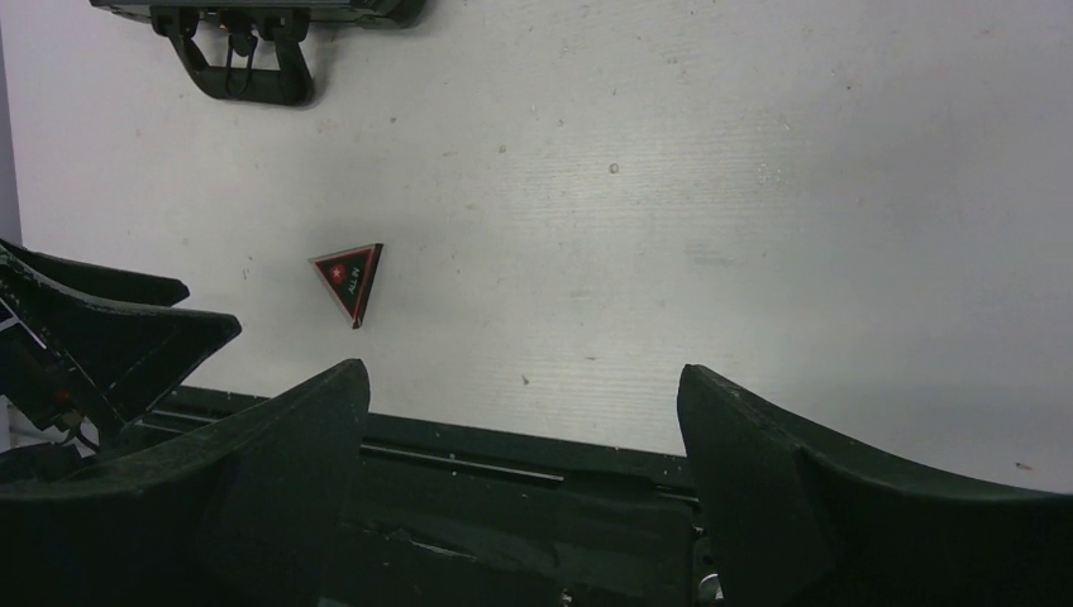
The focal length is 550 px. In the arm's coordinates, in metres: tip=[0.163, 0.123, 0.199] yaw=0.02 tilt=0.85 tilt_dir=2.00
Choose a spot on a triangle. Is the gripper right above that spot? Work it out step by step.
Triangle: at (348, 266)
Where the gripper would land: (664, 298)
Error right in the picture: about -0.240 m
Error up in the picture: about 0.015 m
Picture right, in the arm's axes = (cos(yaw), sin(yaw)) = (cos(0.02), sin(0.02)) = (1.000, 0.020)
Picture up, in the arm's axes = (-sin(yaw), cos(yaw)) = (-0.020, 1.000)
Move = error right * picture right + error up * picture up = -0.240 * (1.000, 0.020) + 0.015 * (-0.020, 1.000) = (-0.240, 0.010) m
New position = tip + move = (0.163, 0.123) + (-0.240, 0.010) = (-0.077, 0.133) m
Distance to move = sqrt((-0.240)^2 + 0.010^2) = 0.240 m
Lined up (within 0.02 m)? 0.240 >= 0.02, so no
